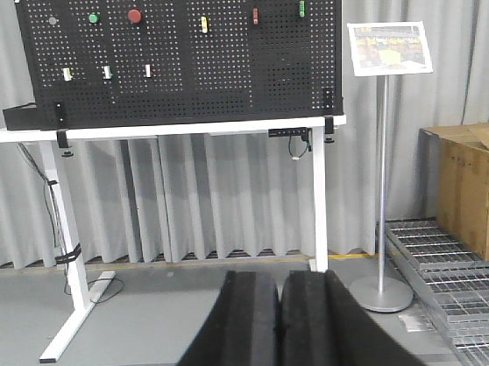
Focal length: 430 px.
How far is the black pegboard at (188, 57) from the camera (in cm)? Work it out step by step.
True size ≈ 98.5 cm
Edge pixels: (27, 60), (340, 55)
Apparent size = √((340 - 27)² + (60 - 55)²) = 313 px
Distance from the camera = focal length × true size / apparent size = 430 × 98.5 / 313 = 135.3 cm
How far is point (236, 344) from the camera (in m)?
0.084
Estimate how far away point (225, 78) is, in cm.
141.0
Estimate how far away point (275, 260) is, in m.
2.309
